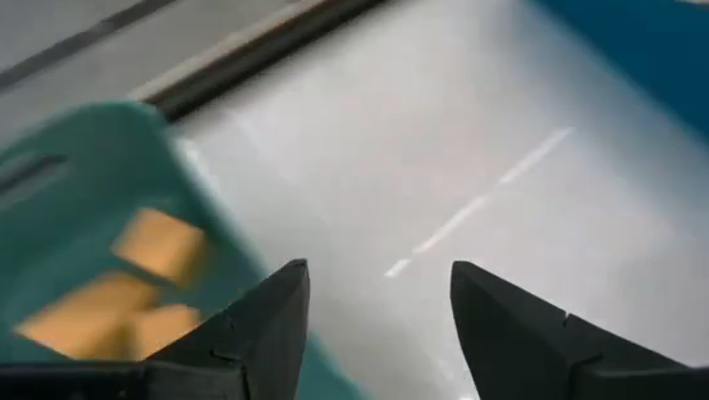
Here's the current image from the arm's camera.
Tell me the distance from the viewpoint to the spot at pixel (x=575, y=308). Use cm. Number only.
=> 24
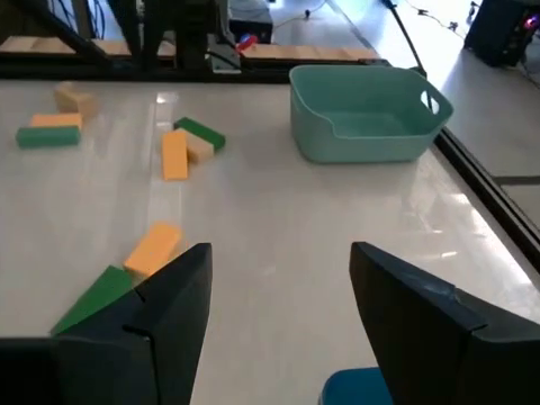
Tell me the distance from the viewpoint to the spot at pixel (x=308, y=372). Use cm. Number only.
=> 29
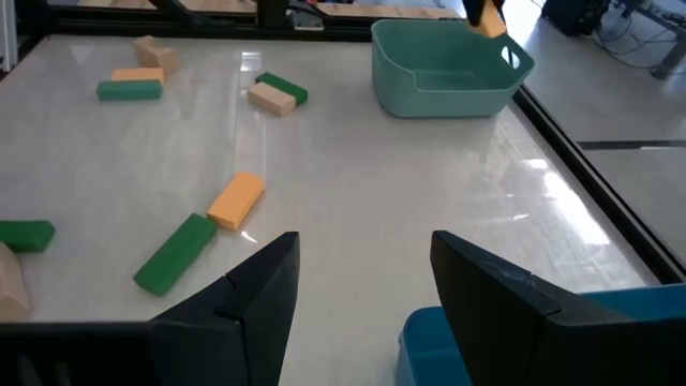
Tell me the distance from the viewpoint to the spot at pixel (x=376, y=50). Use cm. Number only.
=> 45
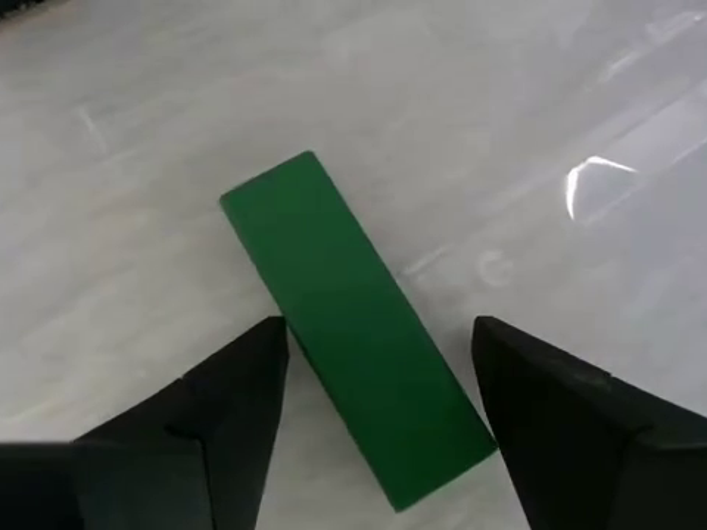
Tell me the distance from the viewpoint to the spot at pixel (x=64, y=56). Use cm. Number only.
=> 11
